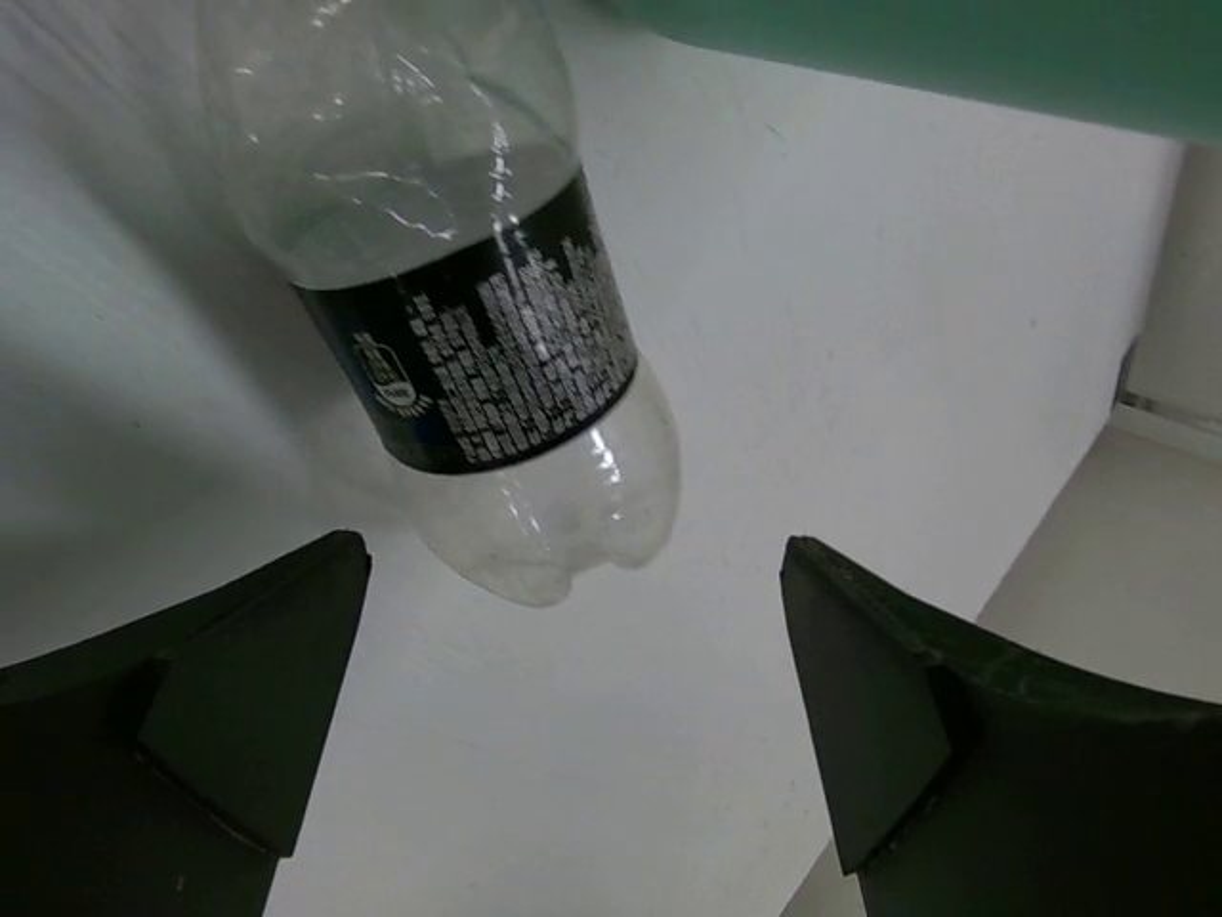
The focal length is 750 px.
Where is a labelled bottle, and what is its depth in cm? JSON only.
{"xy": [396, 138], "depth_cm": 10.9}
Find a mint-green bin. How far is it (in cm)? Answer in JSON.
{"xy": [1114, 62], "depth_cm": 9.4}
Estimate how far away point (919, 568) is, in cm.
54.7
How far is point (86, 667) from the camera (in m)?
0.080
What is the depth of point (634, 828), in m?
0.396
